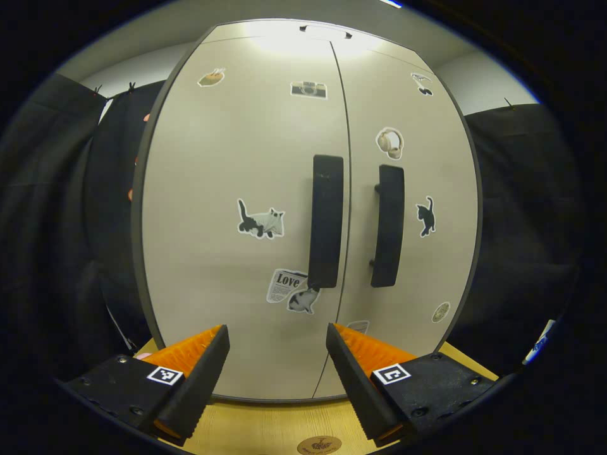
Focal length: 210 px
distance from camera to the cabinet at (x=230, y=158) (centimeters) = 20.5
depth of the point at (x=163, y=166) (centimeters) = 19.0
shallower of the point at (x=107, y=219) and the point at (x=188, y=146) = point at (x=188, y=146)
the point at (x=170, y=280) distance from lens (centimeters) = 20.4
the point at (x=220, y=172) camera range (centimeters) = 20.4
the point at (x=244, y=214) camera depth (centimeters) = 21.3
